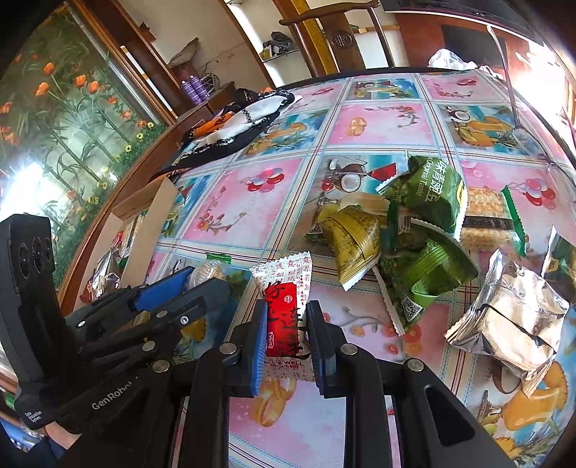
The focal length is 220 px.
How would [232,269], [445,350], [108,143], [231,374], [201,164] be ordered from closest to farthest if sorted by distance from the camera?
[231,374], [445,350], [232,269], [201,164], [108,143]

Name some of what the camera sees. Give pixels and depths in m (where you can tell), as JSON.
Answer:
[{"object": "silver foil pack", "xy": [511, 320]}, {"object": "red-and-white snack packet", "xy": [283, 316], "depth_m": 0.111}]

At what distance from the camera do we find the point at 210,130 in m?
0.446

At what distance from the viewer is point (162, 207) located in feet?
0.953

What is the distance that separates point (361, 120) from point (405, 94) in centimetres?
12.3

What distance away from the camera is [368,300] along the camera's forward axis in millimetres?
131

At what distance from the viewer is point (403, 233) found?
126 mm

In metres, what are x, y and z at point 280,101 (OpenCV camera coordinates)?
(-0.006, -0.265, 0.334)

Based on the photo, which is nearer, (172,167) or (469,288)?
(469,288)

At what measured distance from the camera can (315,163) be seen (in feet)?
0.741

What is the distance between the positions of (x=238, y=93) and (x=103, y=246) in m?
0.412

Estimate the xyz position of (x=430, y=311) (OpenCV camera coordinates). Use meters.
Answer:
(0.089, 0.038, 0.110)

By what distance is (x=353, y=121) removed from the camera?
251 millimetres

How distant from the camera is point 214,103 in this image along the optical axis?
1.222 metres

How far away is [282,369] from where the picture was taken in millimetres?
104

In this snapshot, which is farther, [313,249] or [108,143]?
[108,143]

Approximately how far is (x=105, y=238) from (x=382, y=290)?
0.491m

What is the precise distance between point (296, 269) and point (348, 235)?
1.49 inches
